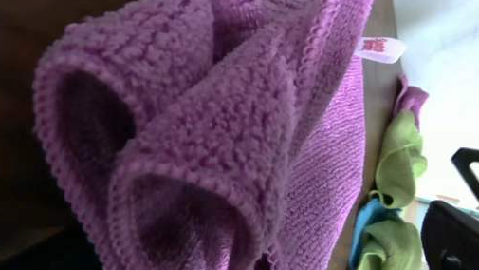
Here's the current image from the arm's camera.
| end effector to the blue cloth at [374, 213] axial (inches) | 11 |
| left or right from the gripper to the blue cloth | right |
